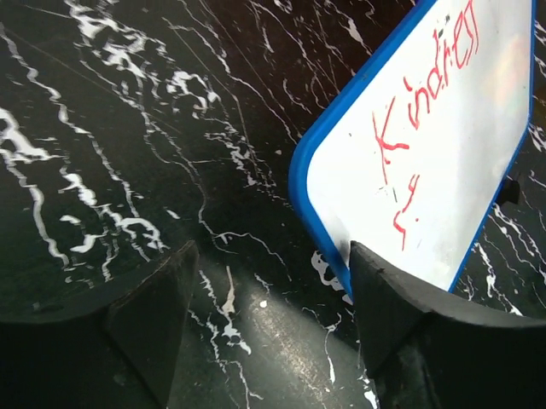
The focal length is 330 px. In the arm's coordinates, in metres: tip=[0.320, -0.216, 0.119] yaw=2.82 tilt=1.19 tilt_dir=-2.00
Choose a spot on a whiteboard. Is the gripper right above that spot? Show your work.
Whiteboard: pixel (401, 166)
Where the gripper would land: (233, 275)
Error right in the picture ≈ 0.067 m
Error up in the picture ≈ 0.046 m
Picture right, in the arm's axes = (cos(yaw), sin(yaw)) = (cos(2.82), sin(2.82)) = (-0.949, 0.316)
Picture up, in the arm's axes = (-sin(yaw), cos(yaw)) = (-0.316, -0.949)
Move = error right · picture right + error up · picture up = 0.067 · (-0.949, 0.316) + 0.046 · (-0.316, -0.949) = (-0.078, -0.022) m
Target = tip + move = (0.320, -0.216) + (-0.078, -0.022) = (0.242, -0.238) m
Distance to move = √((-0.078)² + (-0.022)²) = 0.081 m
Lined up (within 0.02 m)? 0.081 ≥ 0.02, so no
